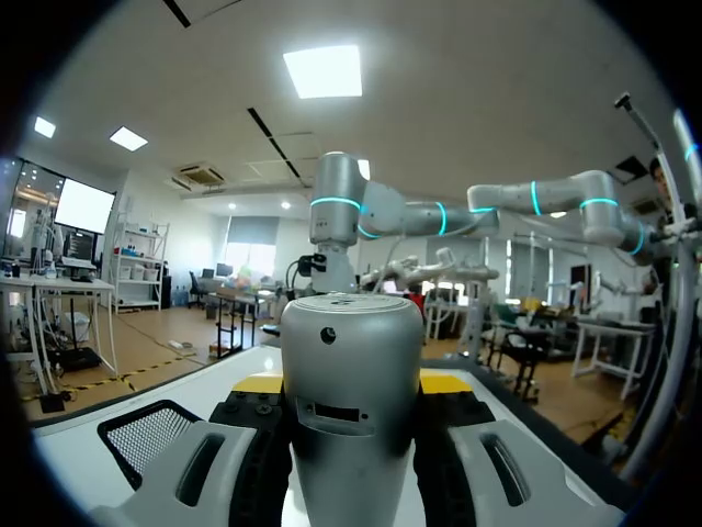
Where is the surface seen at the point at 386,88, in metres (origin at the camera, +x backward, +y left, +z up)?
(-1.555, -0.264, 1.600)

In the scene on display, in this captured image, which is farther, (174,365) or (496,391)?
(174,365)

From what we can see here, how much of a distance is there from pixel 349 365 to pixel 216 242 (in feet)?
20.427

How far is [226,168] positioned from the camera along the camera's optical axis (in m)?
3.127

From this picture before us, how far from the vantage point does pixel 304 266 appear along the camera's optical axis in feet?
1.429

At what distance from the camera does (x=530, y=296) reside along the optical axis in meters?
3.649

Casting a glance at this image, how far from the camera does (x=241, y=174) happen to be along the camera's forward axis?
133.50 inches

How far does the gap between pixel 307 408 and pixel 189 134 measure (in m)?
3.432

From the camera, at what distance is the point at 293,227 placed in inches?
193.57

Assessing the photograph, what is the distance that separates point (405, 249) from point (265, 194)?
3.026 m

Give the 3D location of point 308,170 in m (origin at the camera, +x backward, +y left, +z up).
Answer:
(-3.328, 0.741, 1.568)

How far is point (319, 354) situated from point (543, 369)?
3.641 metres

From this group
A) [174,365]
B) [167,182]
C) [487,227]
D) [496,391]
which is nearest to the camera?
[496,391]

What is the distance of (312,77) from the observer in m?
1.382

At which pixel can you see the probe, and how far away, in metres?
(351, 407), 0.065 metres

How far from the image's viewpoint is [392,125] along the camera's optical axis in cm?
209.5

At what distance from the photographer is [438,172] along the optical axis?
295.1cm

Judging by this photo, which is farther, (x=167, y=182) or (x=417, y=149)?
(x=167, y=182)
